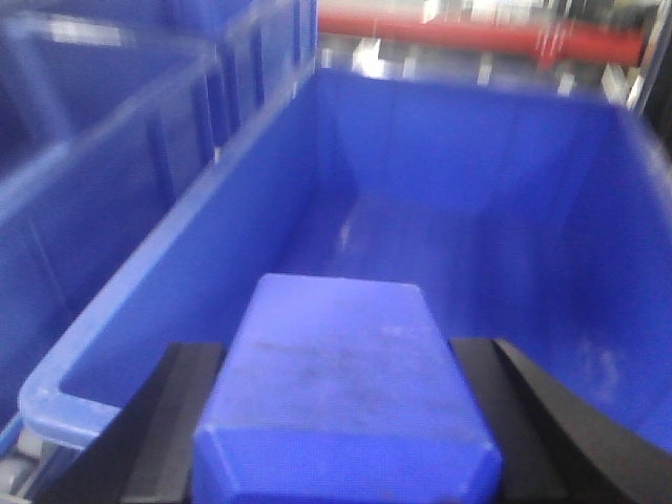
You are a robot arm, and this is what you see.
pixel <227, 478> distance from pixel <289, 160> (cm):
49.5
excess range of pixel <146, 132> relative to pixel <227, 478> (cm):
42.5
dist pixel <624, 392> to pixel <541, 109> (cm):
30.1
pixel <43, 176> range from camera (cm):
37.9
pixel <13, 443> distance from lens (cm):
39.1
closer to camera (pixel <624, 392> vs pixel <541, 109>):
pixel <624, 392>
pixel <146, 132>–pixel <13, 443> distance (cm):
27.7
